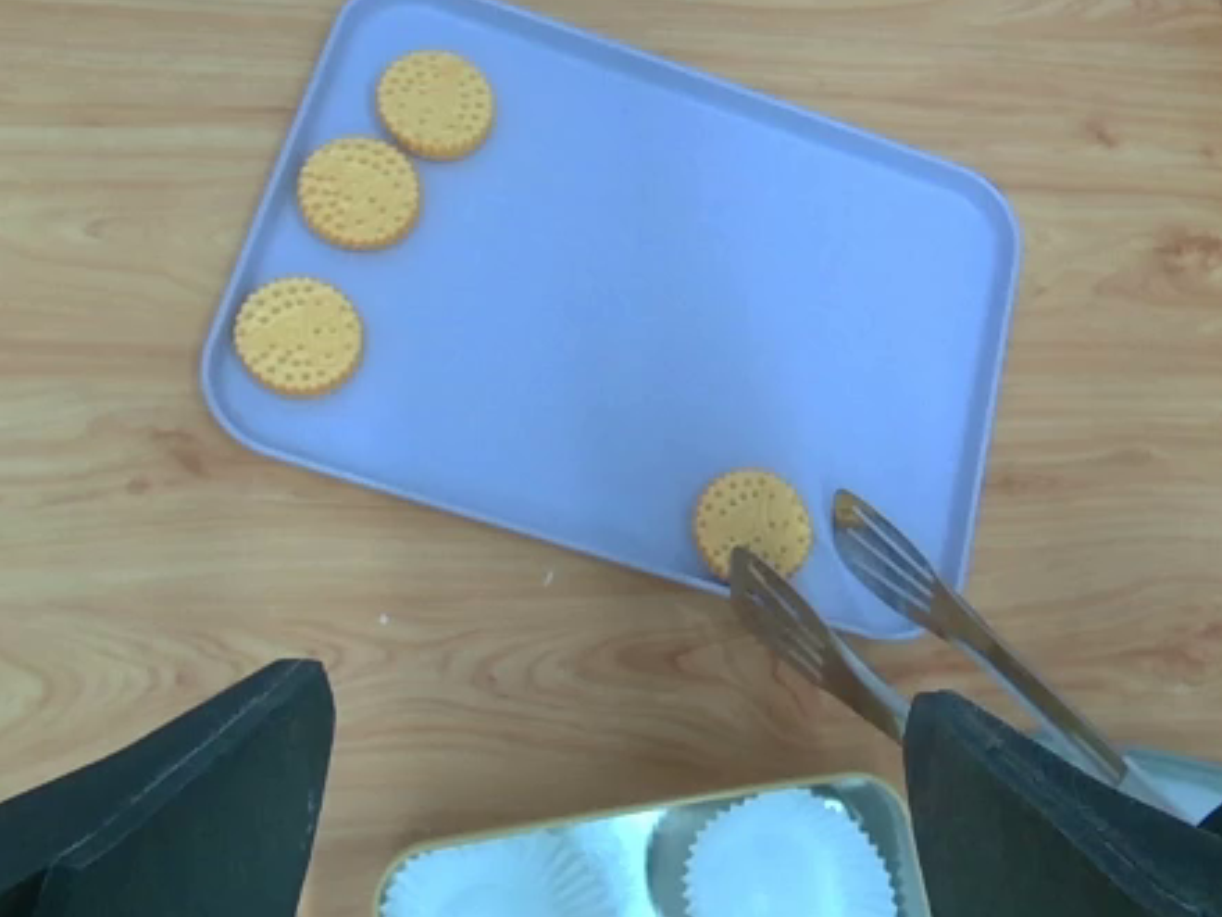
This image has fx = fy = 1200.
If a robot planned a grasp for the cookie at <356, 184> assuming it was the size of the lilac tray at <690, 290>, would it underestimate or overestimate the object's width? Overestimate.
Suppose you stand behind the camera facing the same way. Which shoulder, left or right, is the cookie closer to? Left.
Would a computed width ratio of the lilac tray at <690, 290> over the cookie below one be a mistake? Yes.
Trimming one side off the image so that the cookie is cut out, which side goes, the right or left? Left.
